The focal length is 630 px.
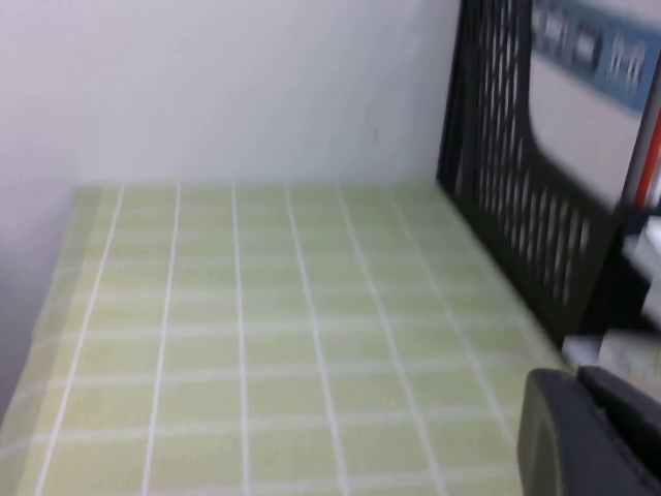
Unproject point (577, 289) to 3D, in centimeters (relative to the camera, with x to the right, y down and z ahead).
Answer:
(15.6, 2.3, 40.2)

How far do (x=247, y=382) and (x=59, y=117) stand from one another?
12.72 inches

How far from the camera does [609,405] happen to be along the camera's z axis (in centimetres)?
9.7

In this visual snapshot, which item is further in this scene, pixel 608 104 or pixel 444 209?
pixel 444 209

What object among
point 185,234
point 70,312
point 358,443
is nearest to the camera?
point 358,443

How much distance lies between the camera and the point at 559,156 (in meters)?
0.418

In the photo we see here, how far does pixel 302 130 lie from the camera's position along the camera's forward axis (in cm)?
59.3

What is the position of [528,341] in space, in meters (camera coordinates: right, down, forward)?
(0.134, 0.060, 0.432)

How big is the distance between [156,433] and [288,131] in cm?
33.2

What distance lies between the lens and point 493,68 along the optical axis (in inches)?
19.54

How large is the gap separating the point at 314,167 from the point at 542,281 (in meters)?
0.261

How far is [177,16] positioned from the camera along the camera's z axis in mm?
523

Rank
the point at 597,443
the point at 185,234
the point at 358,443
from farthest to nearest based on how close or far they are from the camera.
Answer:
the point at 185,234 → the point at 358,443 → the point at 597,443

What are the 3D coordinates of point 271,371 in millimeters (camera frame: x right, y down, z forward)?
(-38, 73, 390)

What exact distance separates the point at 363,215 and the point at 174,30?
0.736 ft

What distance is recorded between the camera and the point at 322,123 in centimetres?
59.2

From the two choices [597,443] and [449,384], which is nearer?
[597,443]

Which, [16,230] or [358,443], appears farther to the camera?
[16,230]

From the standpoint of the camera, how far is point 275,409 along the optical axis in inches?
14.28

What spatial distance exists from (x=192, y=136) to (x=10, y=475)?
0.347 m

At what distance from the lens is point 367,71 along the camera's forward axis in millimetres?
571

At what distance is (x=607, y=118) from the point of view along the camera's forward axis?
0.364 meters

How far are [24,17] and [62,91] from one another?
0.211 ft
